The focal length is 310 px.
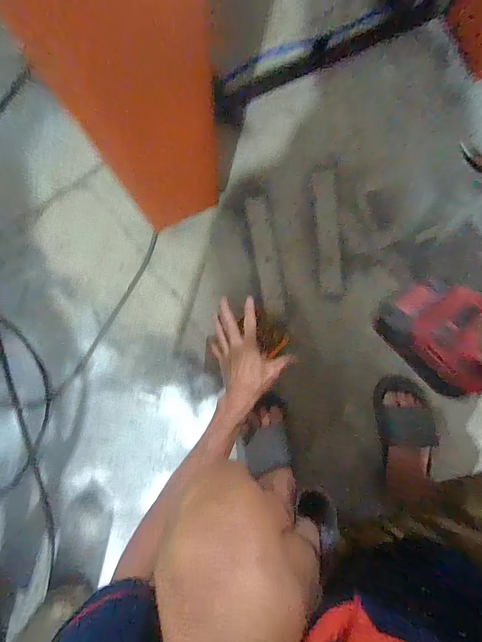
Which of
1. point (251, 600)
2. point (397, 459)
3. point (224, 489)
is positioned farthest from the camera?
point (397, 459)

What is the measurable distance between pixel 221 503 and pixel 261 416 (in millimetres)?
391

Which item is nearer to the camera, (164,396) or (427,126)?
(164,396)

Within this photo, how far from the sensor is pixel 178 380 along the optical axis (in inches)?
24.15

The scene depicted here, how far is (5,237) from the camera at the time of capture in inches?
23.93

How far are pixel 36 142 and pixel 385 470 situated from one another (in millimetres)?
913

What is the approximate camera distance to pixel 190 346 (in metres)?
0.616

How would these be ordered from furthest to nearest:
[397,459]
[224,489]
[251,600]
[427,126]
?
[427,126] > [397,459] > [224,489] > [251,600]

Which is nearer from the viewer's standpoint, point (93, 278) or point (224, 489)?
point (224, 489)

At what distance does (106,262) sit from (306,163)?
454 millimetres

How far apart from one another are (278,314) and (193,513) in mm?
453

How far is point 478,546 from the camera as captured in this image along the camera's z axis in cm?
37.0

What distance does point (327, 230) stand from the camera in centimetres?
63.1

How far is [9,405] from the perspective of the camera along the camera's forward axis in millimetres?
602

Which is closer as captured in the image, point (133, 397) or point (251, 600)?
point (251, 600)

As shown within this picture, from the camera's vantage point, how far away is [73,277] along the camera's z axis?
612mm

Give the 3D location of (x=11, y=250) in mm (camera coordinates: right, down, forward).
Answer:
(-453, -140, 610)

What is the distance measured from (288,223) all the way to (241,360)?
12.11 inches

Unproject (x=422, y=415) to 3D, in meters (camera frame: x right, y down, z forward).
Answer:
(0.341, 0.179, 0.582)

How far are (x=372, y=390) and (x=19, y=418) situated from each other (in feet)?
2.294

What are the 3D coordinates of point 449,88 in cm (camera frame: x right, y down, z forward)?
(46.2, -51.4, 68.3)

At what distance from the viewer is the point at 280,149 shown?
24.95 inches

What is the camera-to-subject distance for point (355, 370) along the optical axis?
63.5 cm
